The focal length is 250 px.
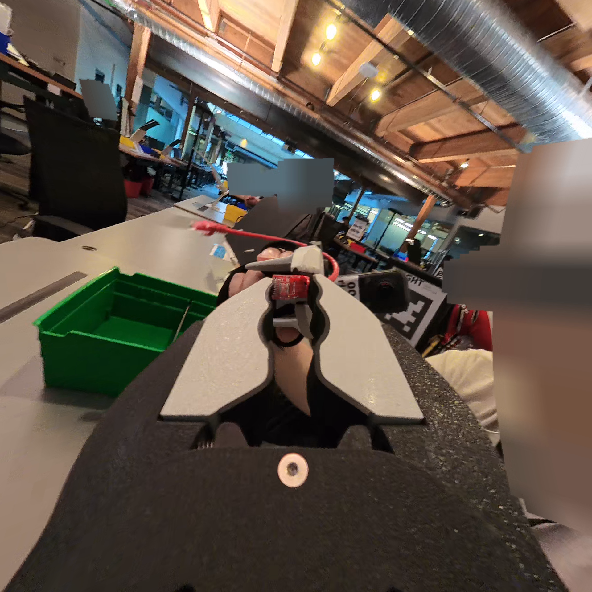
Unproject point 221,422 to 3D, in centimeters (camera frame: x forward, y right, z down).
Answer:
(6.3, -1.9, 3.2)

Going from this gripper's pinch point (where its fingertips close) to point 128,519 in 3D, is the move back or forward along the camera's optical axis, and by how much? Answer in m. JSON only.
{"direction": "back", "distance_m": 0.101}

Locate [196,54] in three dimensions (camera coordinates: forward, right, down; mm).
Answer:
(4471, -1795, -4354)

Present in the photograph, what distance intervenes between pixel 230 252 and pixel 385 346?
92.4cm

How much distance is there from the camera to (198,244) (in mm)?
1241

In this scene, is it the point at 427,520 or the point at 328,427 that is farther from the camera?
the point at 328,427

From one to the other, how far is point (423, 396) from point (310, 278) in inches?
2.85

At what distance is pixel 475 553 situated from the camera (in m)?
0.040

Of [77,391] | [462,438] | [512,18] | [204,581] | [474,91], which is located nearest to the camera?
[204,581]

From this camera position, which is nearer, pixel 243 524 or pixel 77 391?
pixel 243 524

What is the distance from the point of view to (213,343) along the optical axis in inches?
3.31

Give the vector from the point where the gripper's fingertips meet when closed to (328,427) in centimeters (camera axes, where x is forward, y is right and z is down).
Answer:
(28.6, 5.7, 23.7)

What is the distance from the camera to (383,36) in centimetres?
291.7

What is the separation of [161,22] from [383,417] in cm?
652.1

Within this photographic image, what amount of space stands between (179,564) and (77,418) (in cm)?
38.4

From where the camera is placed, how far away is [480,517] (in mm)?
44

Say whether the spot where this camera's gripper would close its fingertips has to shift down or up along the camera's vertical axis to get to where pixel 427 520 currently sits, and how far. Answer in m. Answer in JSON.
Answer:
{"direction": "down", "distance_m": 0.048}

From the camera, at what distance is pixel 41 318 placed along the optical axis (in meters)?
0.290

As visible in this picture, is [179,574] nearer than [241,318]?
Yes

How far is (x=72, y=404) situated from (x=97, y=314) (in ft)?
0.547

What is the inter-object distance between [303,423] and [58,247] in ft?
2.392

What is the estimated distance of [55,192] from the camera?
1041 millimetres

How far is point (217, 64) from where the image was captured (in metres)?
4.536

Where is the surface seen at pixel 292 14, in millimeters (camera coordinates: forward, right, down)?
(3152, -49, -3574)

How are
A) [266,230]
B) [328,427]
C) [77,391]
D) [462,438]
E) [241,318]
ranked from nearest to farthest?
1. [462,438]
2. [241,318]
3. [77,391]
4. [328,427]
5. [266,230]

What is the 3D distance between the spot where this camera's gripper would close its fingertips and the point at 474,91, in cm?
452.2

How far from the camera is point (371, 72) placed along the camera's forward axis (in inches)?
134.15
